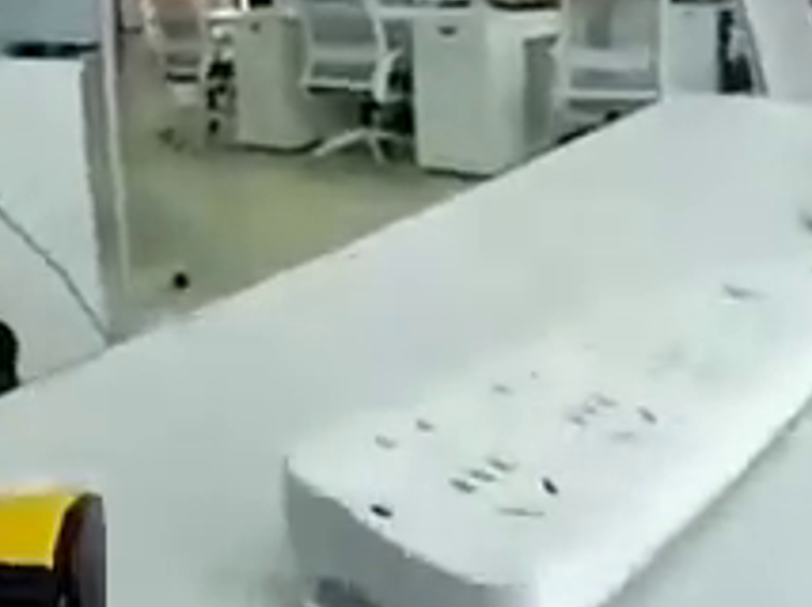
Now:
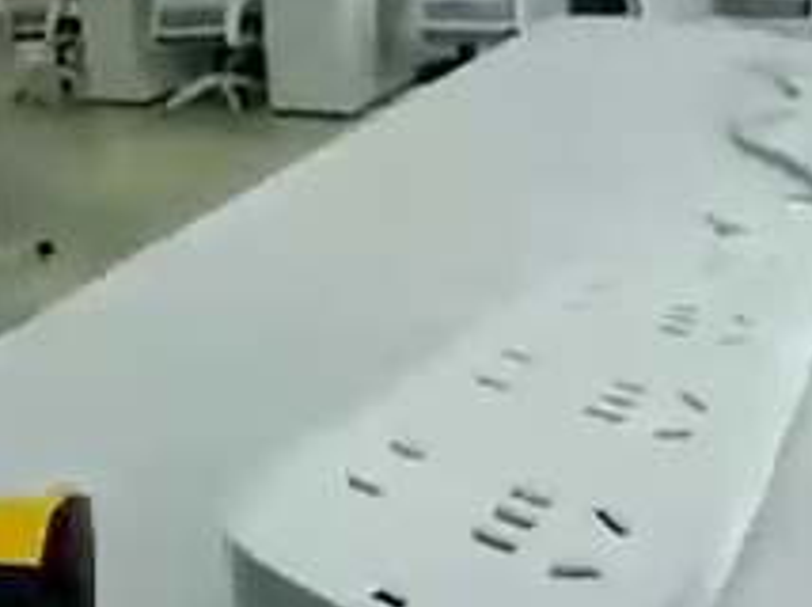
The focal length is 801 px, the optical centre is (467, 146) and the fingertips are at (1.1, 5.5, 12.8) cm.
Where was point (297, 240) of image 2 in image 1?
[398, 282]
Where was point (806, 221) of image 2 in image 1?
out of view
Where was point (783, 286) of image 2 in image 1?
[773, 343]
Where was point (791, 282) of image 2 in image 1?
[782, 341]
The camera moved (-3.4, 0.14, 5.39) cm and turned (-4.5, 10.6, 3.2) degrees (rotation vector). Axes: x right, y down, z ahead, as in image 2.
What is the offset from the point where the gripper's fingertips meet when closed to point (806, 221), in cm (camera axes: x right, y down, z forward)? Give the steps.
Match in image 1: out of view, so can't triangulate
Depth ~ 25.8 cm
Right of the camera ~ 11.7 cm
Down from the camera ~ 2.6 cm
Offset = (right, down, depth) - fingertips = (11.7, 2.6, 25.8) - (1.1, 5.5, 12.8) = (10.6, -2.9, 13.0) cm
Would the fingertips close on that exact spot? no
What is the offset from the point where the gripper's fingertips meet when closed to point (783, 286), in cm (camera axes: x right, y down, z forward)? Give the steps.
Match in image 1: (773, 343)
Lens distortion: noticeable, but triangulation still works here
Corrected for the turn = (773, 343) rotated by (4.5, -10.6, -3.2) degrees = (617, 257)
Shift in x = 617 - 783 = -166 px
Pixels from centre = 617 - 467 = 150 px
Depth = (focal length * move right - pixels from centre * move ahead) / shift = (801 * (-3.4) - 150 * 5.39) / (-166) = (-2723.4 - 808.5) / (-166) = -3531.9 / (-166) = 21.3 cm
Right of the camera ~ 9.0 cm
Down from the camera ~ 4.0 cm
Offset = (right, down, depth) - fingertips = (9.0, 4.0, 21.3) - (1.1, 5.5, 12.8) = (7.9, -1.5, 8.5) cm
Would the fingertips close on that exact spot? no
